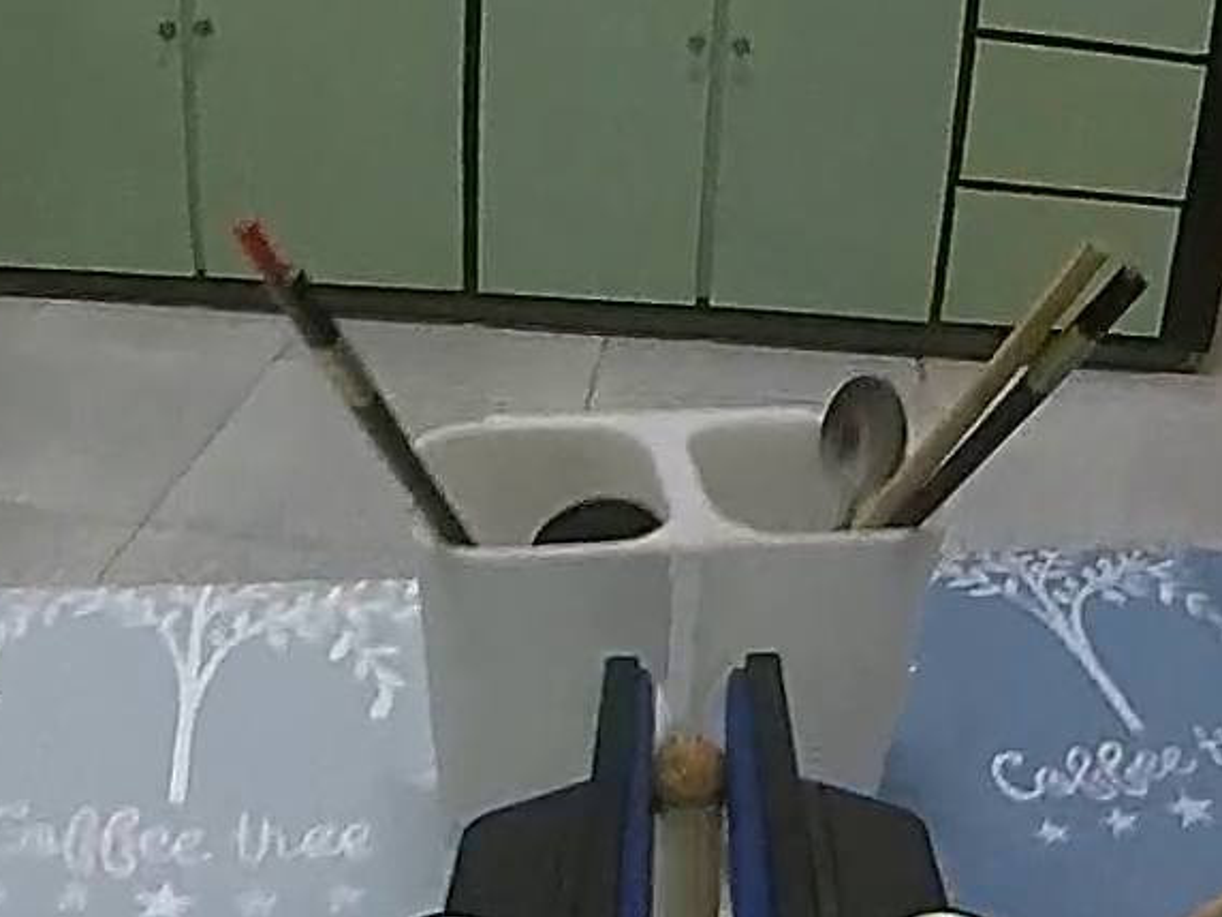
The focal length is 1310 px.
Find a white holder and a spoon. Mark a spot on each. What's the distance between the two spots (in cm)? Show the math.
White holder: pixel (750, 565), depth ≈ 35.2 cm
Spoon: pixel (857, 430), depth ≈ 40.7 cm
Difference in the image plane ≈ 4.9 cm
Depth difference = 40.7 − 35.2 = 5.5 cm
Total distance = √(difference in the image plane² + depth difference²) = √(4.9² + 5.5²) = 7.4 cm
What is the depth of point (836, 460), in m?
0.407
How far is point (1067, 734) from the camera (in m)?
0.459
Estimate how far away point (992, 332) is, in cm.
204.8
